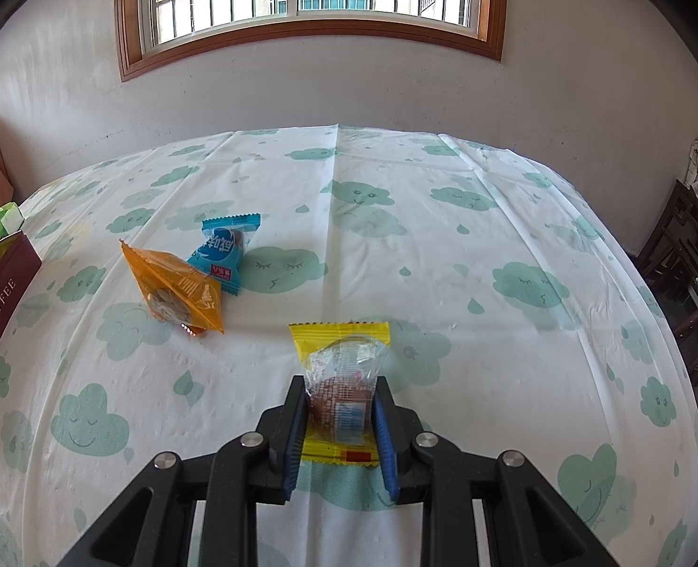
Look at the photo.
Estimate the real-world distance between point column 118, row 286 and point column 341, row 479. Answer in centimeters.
20.2
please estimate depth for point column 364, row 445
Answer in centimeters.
10.0
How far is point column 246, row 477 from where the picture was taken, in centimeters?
5.8
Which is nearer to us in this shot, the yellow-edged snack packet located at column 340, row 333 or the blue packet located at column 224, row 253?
yellow-edged snack packet
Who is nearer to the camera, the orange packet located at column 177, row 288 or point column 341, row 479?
point column 341, row 479
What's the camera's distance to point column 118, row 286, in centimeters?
16.8
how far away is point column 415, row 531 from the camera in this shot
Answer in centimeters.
8.1
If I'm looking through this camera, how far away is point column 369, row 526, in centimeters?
8.4
